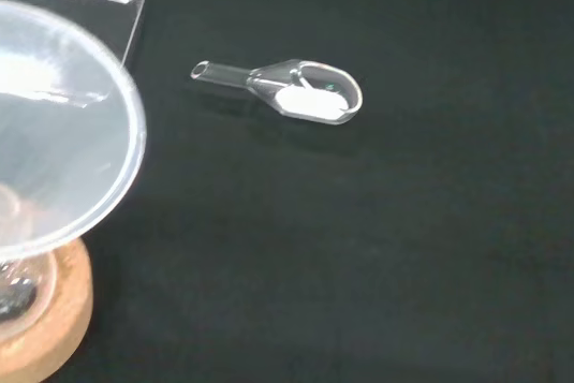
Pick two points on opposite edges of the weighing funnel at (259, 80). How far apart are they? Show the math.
Real span ≈ 11.0 cm
Edge pixels: (193, 68), (362, 100)
Span in the image = √((362 - 193)² + (100 - 68)²) = 172 px
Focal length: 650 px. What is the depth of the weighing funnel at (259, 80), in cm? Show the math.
Depth = focal length × real span / span in the image = 650 × 11.0 / 172 = 41.6 cm
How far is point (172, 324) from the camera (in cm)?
32.4
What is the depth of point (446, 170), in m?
0.414
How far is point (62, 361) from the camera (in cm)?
29.7
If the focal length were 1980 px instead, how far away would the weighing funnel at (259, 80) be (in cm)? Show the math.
Depth = focal length × real span / span in the image = 1980 × 11.0 / 172 = 126.6 cm
